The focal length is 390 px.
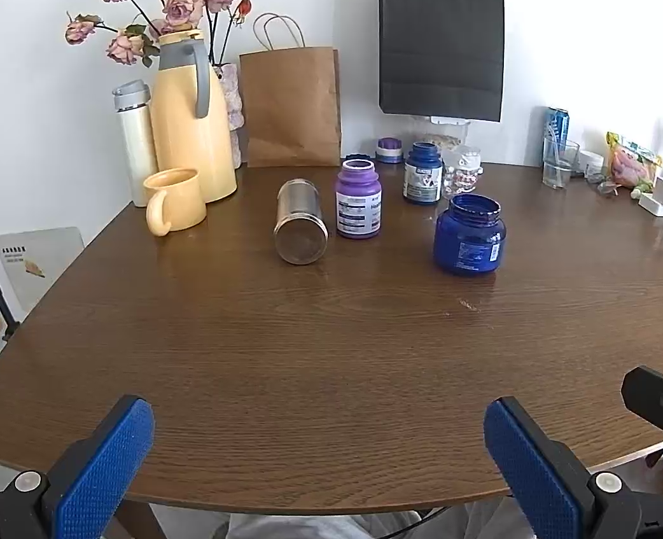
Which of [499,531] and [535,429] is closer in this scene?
[535,429]

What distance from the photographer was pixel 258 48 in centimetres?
75.5

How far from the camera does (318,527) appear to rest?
13.73 inches

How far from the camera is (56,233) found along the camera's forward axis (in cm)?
97.0

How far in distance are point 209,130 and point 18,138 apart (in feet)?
2.398

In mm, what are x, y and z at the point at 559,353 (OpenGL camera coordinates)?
(227, -80, -336)

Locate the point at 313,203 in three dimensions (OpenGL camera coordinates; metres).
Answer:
(-0.023, 0.083, -0.495)

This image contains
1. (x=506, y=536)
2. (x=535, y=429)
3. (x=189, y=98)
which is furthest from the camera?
(x=189, y=98)

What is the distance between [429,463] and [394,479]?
29 millimetres

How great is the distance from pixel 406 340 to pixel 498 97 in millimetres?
603

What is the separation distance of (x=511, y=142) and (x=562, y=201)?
0.252m

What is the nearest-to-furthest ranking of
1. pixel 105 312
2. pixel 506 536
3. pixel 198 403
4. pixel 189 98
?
pixel 198 403
pixel 506 536
pixel 105 312
pixel 189 98

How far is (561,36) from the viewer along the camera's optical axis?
71.4 centimetres

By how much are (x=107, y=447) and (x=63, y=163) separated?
1.092 m

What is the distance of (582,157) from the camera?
848 mm

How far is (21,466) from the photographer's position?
0.708 ft

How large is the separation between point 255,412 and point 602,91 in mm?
1087

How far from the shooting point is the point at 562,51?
2.409 ft

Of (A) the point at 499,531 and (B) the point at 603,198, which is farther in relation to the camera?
(B) the point at 603,198

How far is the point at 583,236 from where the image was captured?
560 millimetres

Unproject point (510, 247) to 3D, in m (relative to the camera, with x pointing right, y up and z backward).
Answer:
(0.257, 0.034, -0.522)

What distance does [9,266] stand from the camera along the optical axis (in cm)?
101.9
